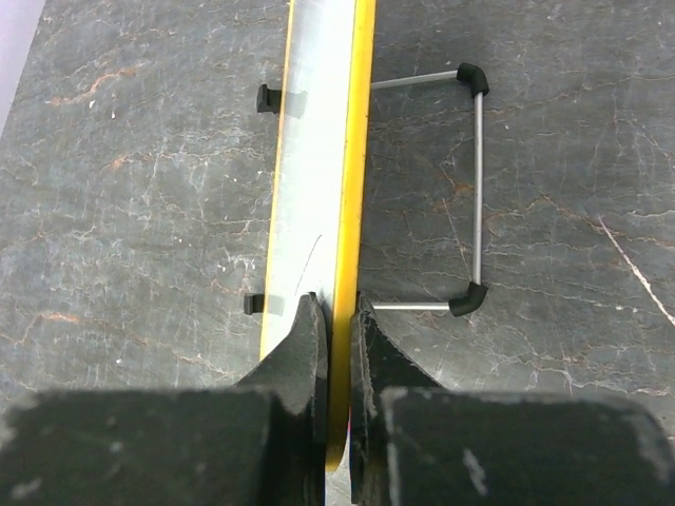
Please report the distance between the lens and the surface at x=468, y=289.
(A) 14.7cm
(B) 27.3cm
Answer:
(B)
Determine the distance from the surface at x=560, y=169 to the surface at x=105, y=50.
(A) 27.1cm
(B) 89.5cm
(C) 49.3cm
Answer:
(C)
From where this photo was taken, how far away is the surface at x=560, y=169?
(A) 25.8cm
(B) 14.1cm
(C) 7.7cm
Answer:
(A)
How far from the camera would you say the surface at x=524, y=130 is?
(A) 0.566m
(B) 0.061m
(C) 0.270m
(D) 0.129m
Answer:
(C)
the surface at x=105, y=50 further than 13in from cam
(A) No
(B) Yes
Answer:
(B)
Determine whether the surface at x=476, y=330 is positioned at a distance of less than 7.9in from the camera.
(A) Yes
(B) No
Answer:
(B)
